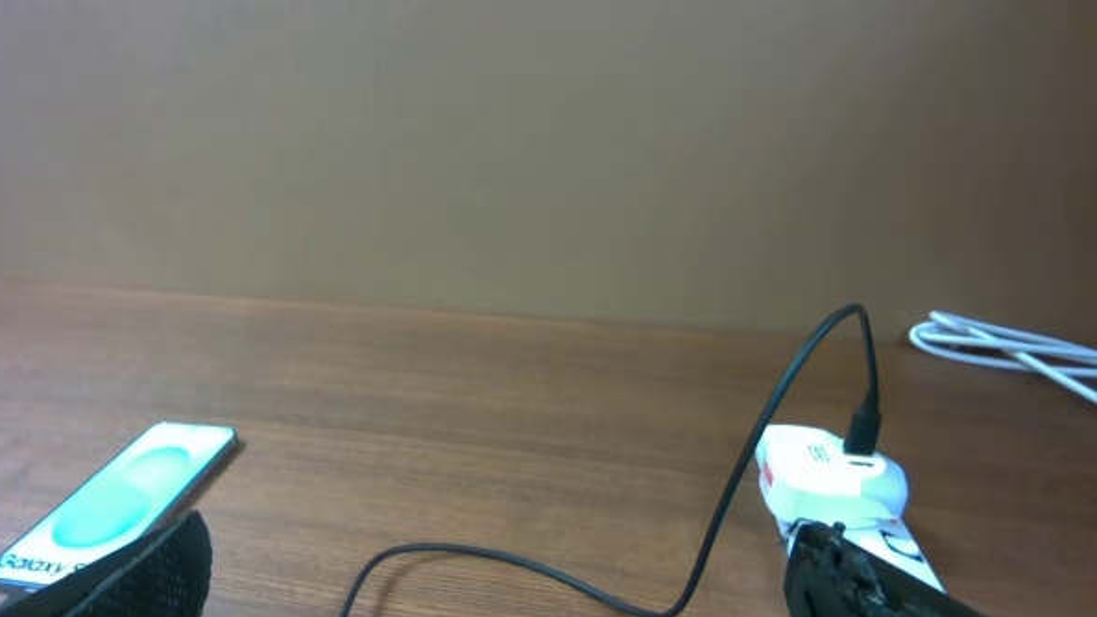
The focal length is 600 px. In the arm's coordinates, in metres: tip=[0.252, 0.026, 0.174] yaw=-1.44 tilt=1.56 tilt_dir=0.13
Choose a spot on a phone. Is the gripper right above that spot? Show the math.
Phone: at (126, 497)
Where the gripper would land: below the picture
Error right in the picture ≈ -0.230 m
Error up in the picture ≈ 0.215 m
Picture right, in the arm's axes = (cos(yaw), sin(yaw)) = (cos(-1.44), sin(-1.44)) = (0.130, -0.991)
Picture up, in the arm's axes = (-sin(yaw), cos(yaw)) = (0.991, 0.130)
Move = error right * picture right + error up * picture up = -0.230 * (0.130, -0.991) + 0.215 * (0.991, 0.130) = (0.183, 0.256) m
Target = tip + move = (0.252, 0.026) + (0.183, 0.256) = (0.435, 0.282) m
Length of the move = sqrt(0.183^2 + 0.256^2) = 0.315 m
Lined up (within 0.02 m)? 0.315 >= 0.02, so no
